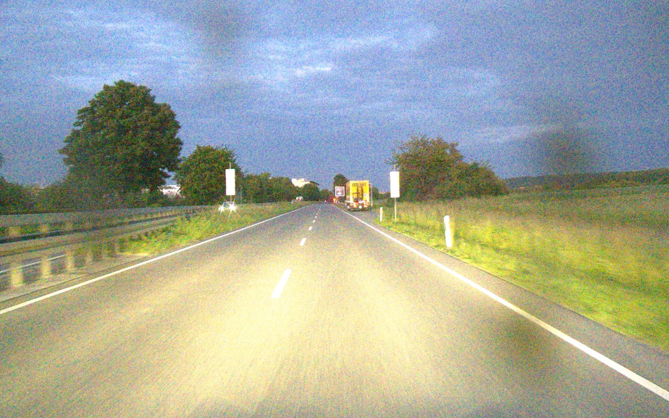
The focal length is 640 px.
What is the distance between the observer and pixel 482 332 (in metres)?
7.64

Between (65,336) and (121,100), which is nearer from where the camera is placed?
(65,336)

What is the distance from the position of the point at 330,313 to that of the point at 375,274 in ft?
15.5

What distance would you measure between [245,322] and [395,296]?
9.74 ft

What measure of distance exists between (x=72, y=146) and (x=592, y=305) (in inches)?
2591

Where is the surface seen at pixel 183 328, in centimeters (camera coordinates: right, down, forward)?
(-182, 137, 780)

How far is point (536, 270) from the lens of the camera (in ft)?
44.6

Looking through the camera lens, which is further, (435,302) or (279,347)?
(435,302)

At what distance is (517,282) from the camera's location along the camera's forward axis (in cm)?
1221

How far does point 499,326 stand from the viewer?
789 centimetres

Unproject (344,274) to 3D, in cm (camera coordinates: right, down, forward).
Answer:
(21, 133, 1379)

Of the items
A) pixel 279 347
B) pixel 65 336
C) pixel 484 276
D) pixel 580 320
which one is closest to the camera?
pixel 279 347

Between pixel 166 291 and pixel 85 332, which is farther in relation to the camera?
pixel 166 291

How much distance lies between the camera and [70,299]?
10.2 meters

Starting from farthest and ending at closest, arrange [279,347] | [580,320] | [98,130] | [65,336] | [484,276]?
[98,130] → [484,276] → [580,320] → [65,336] → [279,347]

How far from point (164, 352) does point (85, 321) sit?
2174 millimetres

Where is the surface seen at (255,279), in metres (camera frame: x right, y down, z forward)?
(-1.56, 1.32, 12.79)

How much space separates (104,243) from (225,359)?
9905 millimetres

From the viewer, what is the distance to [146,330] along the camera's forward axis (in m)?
7.74

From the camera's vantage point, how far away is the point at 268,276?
13207 mm

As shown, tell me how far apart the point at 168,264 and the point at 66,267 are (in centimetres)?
225

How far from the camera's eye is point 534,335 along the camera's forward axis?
739cm

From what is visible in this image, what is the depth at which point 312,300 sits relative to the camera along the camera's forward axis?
10.1 m
